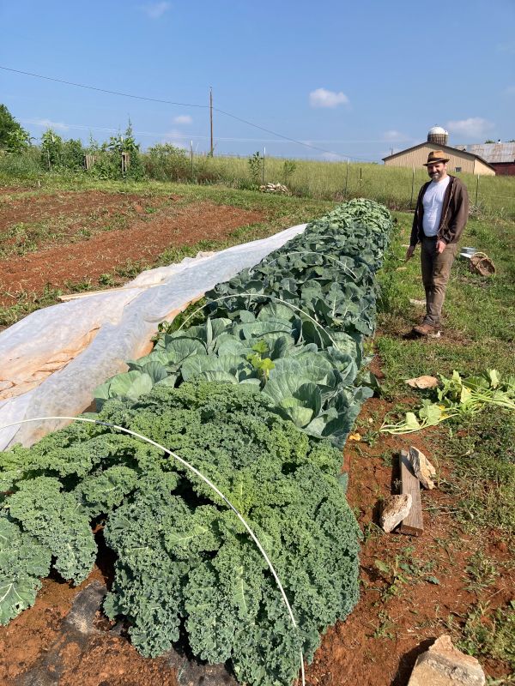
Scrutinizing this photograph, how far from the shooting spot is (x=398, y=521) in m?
2.93

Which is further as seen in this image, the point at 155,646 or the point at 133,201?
the point at 133,201

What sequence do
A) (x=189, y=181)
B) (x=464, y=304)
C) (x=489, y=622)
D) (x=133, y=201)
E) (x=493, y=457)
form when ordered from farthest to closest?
1. (x=189, y=181)
2. (x=133, y=201)
3. (x=464, y=304)
4. (x=493, y=457)
5. (x=489, y=622)

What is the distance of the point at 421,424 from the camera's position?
4.05 meters

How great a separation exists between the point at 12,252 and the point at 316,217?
28.4 ft

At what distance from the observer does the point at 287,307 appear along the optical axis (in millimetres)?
4117

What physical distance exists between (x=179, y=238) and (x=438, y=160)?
691 cm

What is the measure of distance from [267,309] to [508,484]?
2.15 meters

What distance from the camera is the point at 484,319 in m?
6.54

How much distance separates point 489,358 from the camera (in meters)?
5.31

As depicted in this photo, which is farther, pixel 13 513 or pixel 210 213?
pixel 210 213

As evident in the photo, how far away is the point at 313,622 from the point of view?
200 centimetres

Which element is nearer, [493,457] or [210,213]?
[493,457]

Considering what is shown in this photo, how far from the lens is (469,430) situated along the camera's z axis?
157 inches

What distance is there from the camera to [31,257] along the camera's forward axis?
29.4 ft

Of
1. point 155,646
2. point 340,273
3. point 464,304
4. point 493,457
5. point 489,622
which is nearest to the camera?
point 155,646

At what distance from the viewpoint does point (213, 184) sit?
71.4ft

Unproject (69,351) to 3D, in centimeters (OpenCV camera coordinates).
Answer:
(-184, 8, 479)

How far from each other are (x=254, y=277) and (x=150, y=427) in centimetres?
321

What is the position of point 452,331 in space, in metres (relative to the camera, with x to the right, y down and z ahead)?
(2.45, -0.15, 6.12)

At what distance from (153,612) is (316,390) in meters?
1.31

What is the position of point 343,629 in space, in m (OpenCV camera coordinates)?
(0.40, 1.33, 2.27)

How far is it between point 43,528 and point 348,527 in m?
1.35
